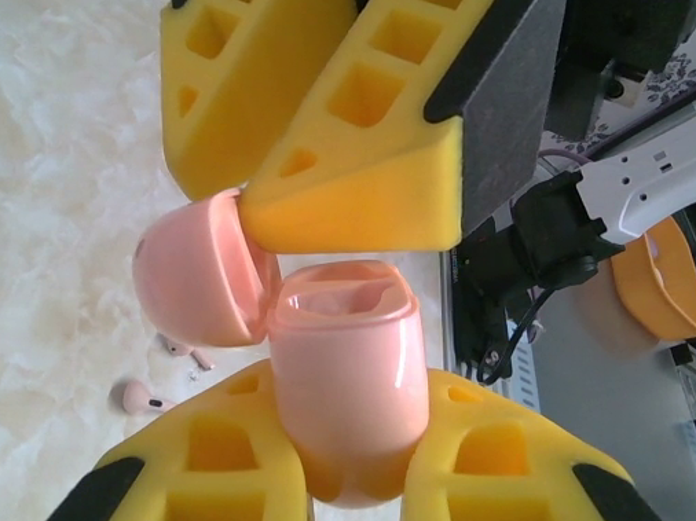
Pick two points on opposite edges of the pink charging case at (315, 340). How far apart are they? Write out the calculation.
Physical size ≈ 4.6 cm
Edge pixels: (190, 205), (414, 447)
Apparent size = √((414 - 190)² + (447 - 205)²) = 330 px
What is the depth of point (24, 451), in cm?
24.3
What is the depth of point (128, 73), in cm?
38.7
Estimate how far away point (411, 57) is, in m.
0.09
